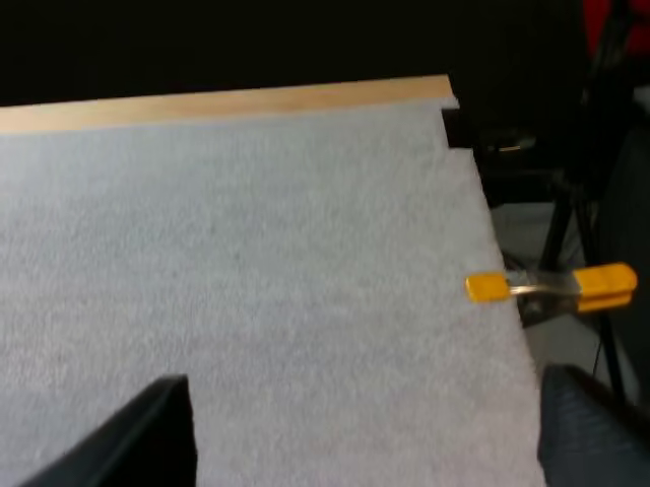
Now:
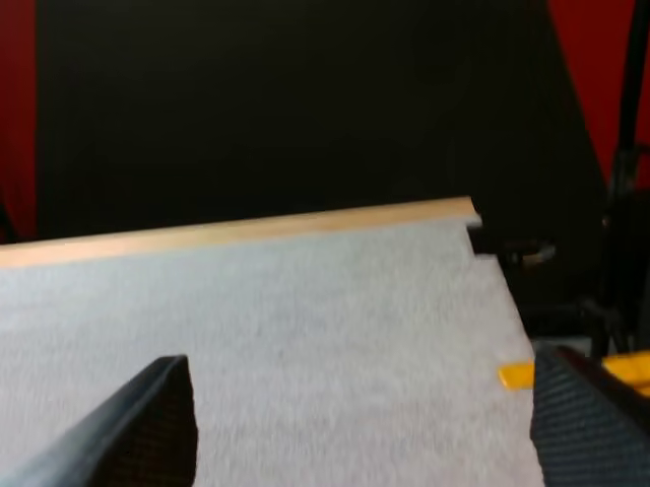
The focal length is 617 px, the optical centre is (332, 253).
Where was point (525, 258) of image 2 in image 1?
[502, 150]
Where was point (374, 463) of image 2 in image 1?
[334, 379]
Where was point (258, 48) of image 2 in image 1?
out of view
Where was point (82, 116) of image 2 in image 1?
out of view
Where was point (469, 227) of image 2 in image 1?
[445, 113]
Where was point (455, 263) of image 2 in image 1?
[427, 155]
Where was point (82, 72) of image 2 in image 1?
out of view
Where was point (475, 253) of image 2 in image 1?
[450, 144]
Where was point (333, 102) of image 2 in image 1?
out of view
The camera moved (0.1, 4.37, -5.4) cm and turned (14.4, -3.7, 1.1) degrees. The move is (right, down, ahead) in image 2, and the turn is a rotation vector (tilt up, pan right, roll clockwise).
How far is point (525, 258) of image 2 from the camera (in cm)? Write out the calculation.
Match in image 1: (502, 150)
Lens distortion: small
Corrected for the turn = (502, 150) rotated by (-14.4, 3.7, -1.1) degrees = (543, 302)
Disparity in y = 302 - 258 = 44 px
Pixels from centre = 302 - 253 = 49 px
Depth = (focal length * move down - pixels from centre * move ahead) / disparity = (617 * 4.37 - 49 * (-5.4)) / 44 = (2696.29 - (-264.6)) / 44 = 2960.89 / 44 = 67.3 cm
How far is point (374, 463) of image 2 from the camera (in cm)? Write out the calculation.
Match in image 1: (334, 379)
Lens distortion: small
Corrected for the turn = (334, 379) rotated by (-14.4, 3.7, -1.1) degrees = (380, 553)
Disparity in y = 553 - 463 = 90 px
Pixels from centre = 553 - 253 = 300 px
Depth = (focal length * move down - pixels from centre * move ahead) / disparity = (617 * 4.37 - 300 * (-5.4)) / 90 = (2696.29 - (-1620)) / 90 = 4316.29 / 90 = 48.0 cm
